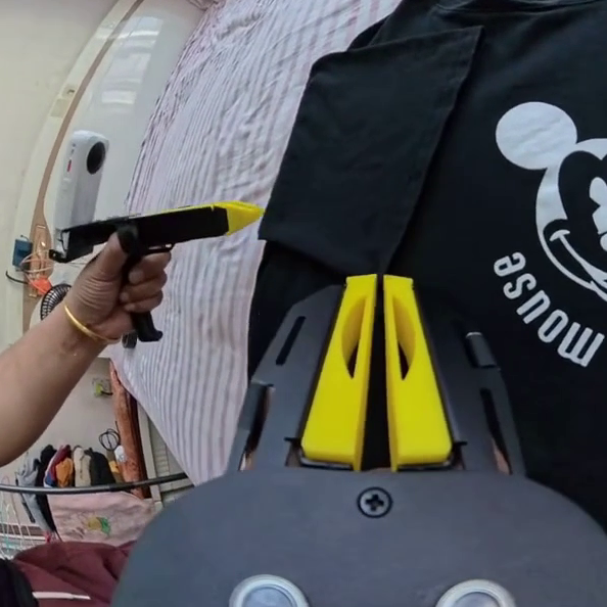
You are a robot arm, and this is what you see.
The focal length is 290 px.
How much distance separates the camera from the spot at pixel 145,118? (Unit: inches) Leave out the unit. 42.7
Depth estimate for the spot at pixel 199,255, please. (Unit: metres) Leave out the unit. 0.455
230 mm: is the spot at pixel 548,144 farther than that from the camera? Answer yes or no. No
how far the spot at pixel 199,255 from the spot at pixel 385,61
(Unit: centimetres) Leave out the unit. 37.8
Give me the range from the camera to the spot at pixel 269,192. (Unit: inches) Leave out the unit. 12.8
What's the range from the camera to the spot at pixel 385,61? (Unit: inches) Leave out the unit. 7.5
